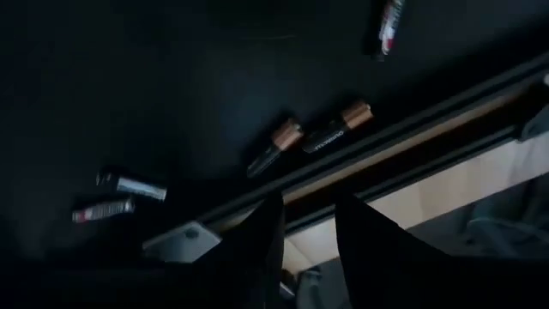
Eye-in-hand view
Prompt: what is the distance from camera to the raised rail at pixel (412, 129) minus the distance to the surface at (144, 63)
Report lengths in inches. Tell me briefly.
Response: Around 1.6 inches, I think.

